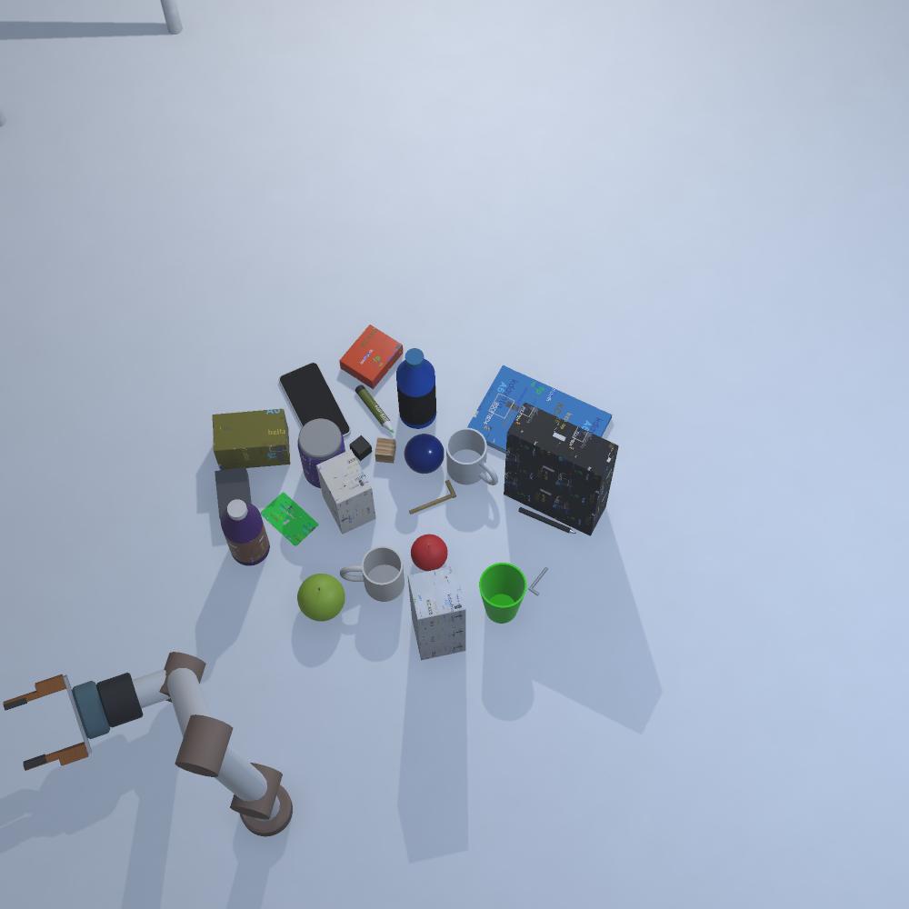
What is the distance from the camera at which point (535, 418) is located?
2.399 m

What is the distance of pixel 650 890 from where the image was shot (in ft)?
7.674

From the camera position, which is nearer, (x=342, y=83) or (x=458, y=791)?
(x=458, y=791)

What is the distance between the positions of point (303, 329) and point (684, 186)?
74.3 cm

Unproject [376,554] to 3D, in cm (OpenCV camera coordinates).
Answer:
(-12.4, 15.9, 250.5)

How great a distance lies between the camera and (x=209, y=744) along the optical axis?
6.721 ft

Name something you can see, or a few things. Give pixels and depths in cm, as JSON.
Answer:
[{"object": "box", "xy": [346, 491], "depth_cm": 247.4}]

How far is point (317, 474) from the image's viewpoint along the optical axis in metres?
2.559

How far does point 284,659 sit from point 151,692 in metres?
0.223

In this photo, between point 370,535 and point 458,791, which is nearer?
point 458,791

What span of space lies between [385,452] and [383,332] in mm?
247

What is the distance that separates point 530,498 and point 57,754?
839 mm

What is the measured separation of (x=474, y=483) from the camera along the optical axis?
2616 millimetres

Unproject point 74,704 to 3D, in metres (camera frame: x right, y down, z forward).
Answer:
(-0.571, 0.376, 2.365)

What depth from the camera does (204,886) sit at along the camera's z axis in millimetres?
2345

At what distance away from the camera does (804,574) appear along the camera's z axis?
2546 millimetres

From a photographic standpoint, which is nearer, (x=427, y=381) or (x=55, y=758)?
(x=55, y=758)

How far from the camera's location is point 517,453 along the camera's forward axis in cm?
243.6
